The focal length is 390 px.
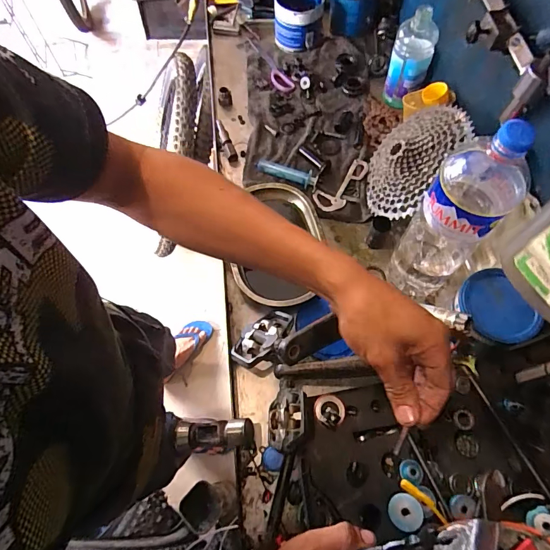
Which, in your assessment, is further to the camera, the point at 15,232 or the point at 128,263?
the point at 128,263

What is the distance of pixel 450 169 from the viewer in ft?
1.384

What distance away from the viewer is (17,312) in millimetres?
263

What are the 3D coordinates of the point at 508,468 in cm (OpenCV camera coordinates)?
(28.4, 23.5, 46.8)

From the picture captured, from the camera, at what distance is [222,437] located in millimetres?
485

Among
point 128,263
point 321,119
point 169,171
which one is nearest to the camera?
point 169,171

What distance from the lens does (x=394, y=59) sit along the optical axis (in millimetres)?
705

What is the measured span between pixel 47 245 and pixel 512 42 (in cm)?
57.4

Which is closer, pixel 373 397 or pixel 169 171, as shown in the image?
pixel 169 171

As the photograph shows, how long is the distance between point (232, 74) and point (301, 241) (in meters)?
0.626

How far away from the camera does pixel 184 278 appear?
1.435m

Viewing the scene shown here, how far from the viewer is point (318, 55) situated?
2.726ft

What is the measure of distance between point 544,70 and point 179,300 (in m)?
1.227

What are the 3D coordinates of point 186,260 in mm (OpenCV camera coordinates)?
(-332, -55, 1438)

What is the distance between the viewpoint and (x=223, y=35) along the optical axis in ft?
2.860

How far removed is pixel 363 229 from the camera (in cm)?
66.5

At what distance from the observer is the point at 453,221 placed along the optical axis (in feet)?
1.378

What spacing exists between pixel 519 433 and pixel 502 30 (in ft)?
1.671

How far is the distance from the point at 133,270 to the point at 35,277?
1131 millimetres

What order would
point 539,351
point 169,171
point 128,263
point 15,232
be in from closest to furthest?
point 15,232 < point 169,171 < point 539,351 < point 128,263

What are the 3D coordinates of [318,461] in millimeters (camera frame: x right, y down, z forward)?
(52, 225, 465)

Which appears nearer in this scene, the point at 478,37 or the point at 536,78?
the point at 536,78

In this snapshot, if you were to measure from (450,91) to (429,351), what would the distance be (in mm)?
528
